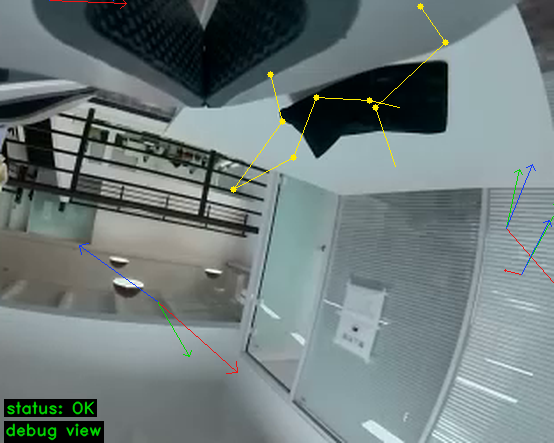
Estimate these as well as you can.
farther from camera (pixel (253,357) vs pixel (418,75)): Pixel (253,357).
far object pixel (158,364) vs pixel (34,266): Pixel (34,266).
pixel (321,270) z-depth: 2.14 metres.
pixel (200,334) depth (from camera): 2.63 metres.
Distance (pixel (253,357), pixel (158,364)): 1.01 metres.
